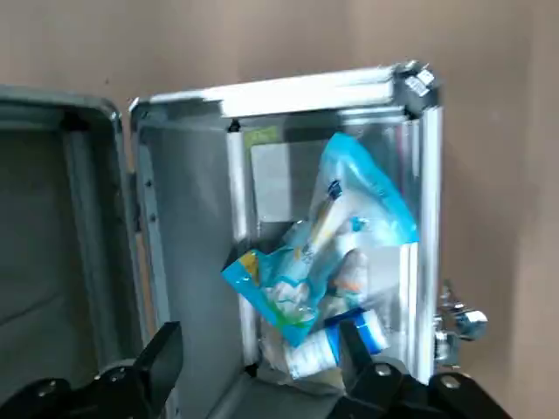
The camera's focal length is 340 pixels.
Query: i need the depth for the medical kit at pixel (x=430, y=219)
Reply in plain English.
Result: Around 14.4 cm.
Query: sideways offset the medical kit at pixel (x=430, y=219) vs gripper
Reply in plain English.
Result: Just about 7.2 cm right.
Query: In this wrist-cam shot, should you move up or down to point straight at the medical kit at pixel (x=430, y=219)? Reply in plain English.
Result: I'd say up.
